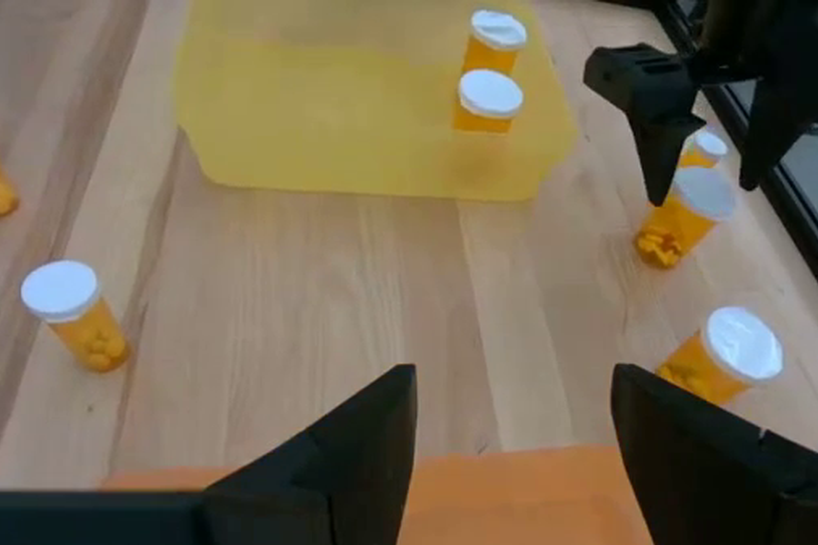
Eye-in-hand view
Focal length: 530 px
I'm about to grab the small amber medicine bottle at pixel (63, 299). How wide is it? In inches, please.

1

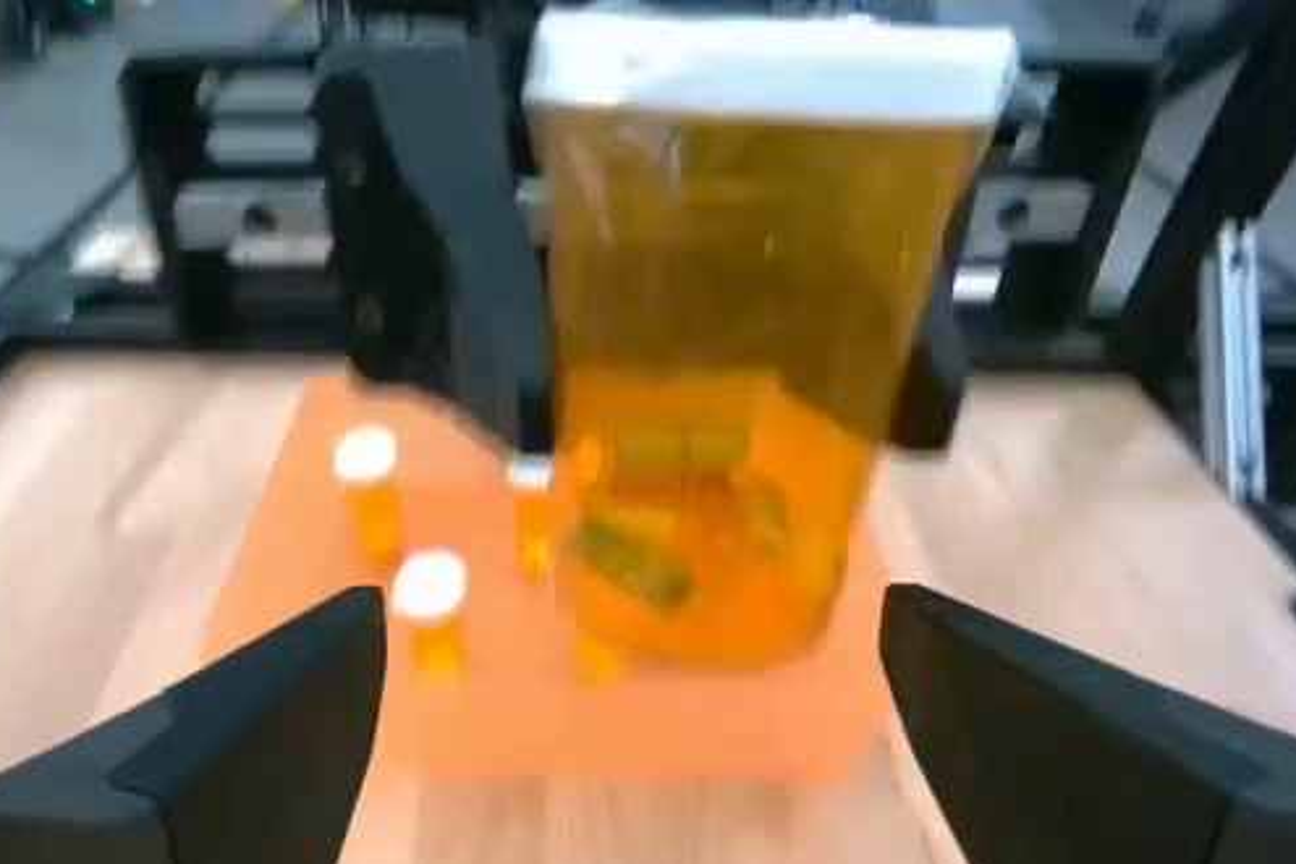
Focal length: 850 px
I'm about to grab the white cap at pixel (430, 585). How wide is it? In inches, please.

1

